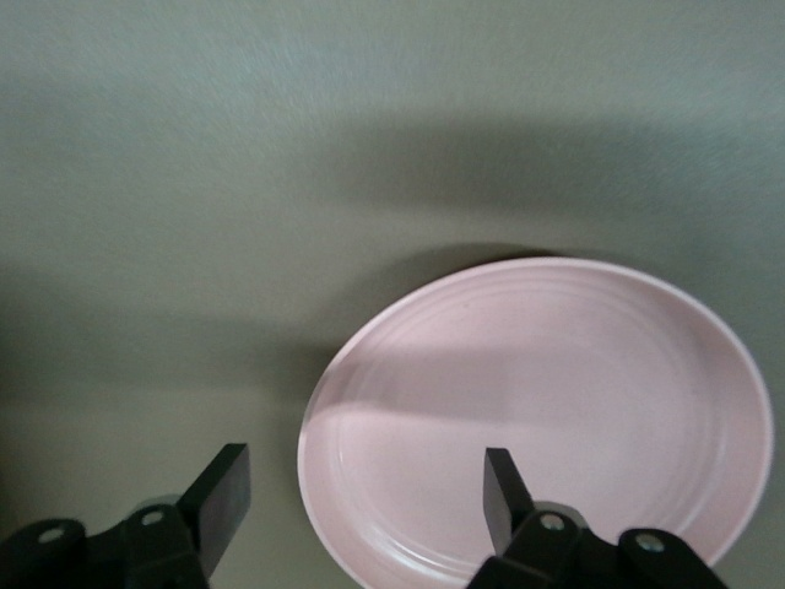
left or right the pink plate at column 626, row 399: right
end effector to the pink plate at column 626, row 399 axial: 5.3 centimetres
